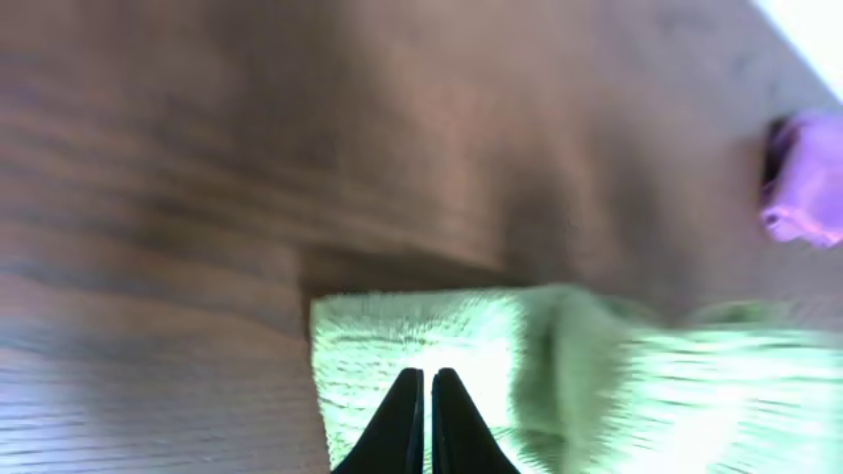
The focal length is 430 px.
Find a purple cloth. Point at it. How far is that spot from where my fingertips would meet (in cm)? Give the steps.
Where the fingertips would meet: pixel (419, 389), depth ≈ 9.5 cm
Purple cloth: pixel (804, 210), depth ≈ 41.4 cm
Forward = object depth - fingertip depth = 41.4 - 9.5 = 31.9 cm
Right of the fingertips ≈ 37.3 cm
Down from the fingertips ≈ -6.1 cm
Straight-line distance = sqrt(forward^2 + right^2 + down^2) = sqrt(31.9^2 + 37.3^2 + (-6.1)^2) = 49.5 cm
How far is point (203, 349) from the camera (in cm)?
14.6
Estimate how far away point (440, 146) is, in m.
0.20
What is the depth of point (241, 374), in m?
0.15
